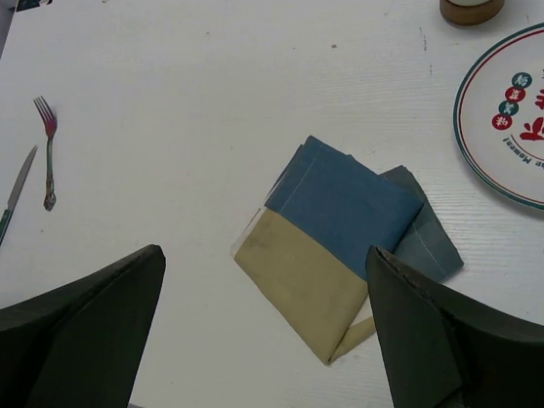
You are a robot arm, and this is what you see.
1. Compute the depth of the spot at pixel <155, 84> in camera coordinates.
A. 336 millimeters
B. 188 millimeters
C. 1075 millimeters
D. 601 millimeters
D.
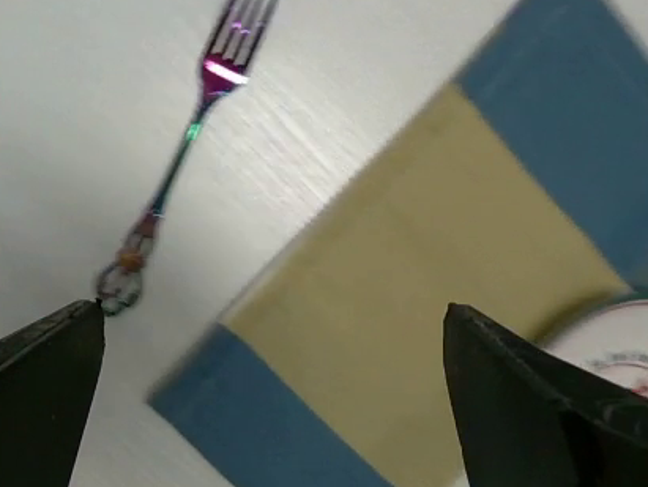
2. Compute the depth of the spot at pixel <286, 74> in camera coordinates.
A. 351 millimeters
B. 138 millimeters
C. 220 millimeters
A.
